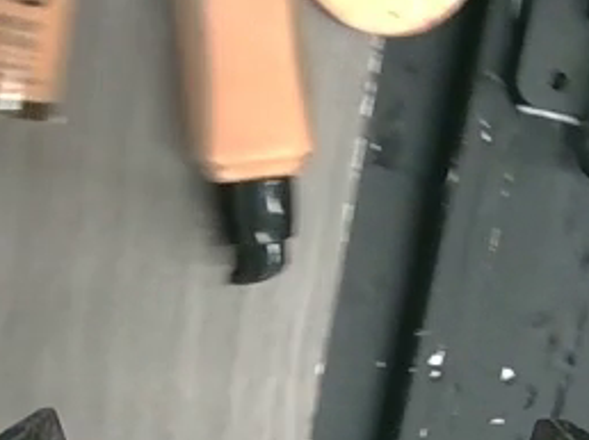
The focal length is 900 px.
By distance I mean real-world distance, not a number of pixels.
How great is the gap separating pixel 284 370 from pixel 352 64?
0.329 feet

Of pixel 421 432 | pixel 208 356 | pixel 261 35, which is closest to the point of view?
pixel 261 35

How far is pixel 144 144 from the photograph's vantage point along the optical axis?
271mm

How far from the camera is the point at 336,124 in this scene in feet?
0.934

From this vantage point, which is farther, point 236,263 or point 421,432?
point 421,432

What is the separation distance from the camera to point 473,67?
11.65 inches

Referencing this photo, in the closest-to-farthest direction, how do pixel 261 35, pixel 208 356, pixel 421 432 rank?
pixel 261 35 < pixel 208 356 < pixel 421 432

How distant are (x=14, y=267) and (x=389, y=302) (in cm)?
12.2

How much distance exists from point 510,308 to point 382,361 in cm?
4.8

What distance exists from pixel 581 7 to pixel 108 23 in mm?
148

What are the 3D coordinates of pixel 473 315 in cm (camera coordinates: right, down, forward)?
(6.2, 3.3, 30.8)

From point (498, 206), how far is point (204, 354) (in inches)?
4.34

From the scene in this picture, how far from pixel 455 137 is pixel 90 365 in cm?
13.9

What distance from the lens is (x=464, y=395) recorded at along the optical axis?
31.2 centimetres

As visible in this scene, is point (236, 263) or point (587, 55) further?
point (587, 55)

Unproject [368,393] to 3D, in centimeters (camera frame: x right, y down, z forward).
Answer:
(2.6, 6.0, 30.7)

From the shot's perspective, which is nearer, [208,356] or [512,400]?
[208,356]

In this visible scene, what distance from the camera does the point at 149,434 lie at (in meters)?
0.286

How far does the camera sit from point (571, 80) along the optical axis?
11.61 inches

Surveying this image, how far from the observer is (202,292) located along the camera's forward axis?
0.283 metres

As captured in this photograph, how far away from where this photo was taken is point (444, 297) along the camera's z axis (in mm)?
304

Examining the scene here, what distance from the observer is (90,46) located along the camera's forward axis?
26.3cm

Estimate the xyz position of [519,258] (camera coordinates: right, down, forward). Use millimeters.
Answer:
(78, 14, 307)
